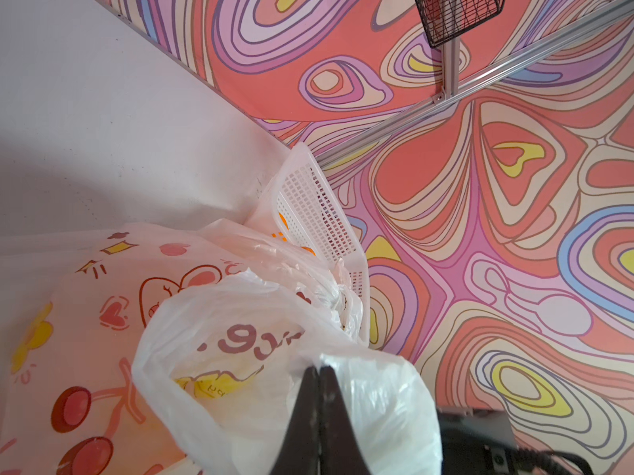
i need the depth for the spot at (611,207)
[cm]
57.7 cm, roughly.
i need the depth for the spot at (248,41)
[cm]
48.8 cm, roughly.
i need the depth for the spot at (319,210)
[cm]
64.3 cm, roughly.
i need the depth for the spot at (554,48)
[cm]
66.4 cm, roughly.
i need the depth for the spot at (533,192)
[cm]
64.4 cm, roughly.
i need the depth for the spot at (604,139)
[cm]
59.9 cm, roughly.
